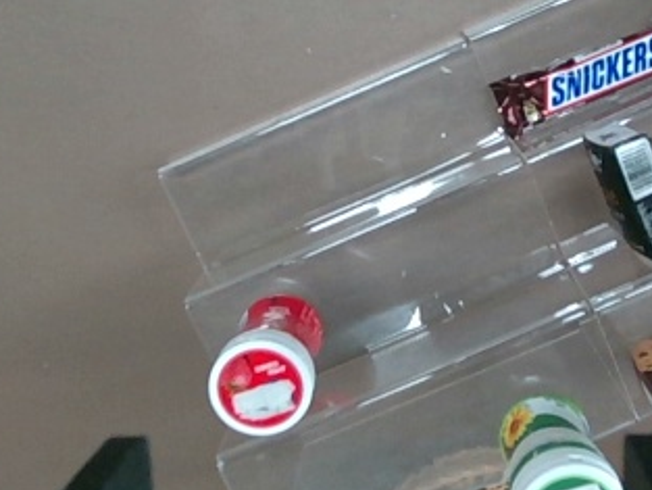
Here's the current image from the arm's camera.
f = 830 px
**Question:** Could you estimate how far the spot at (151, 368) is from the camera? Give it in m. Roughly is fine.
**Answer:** about 0.63 m

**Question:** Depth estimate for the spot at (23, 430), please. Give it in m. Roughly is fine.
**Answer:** about 0.64 m

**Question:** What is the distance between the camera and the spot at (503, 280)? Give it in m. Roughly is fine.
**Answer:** about 0.59 m

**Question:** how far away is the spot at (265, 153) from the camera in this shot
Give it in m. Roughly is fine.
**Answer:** about 0.58 m

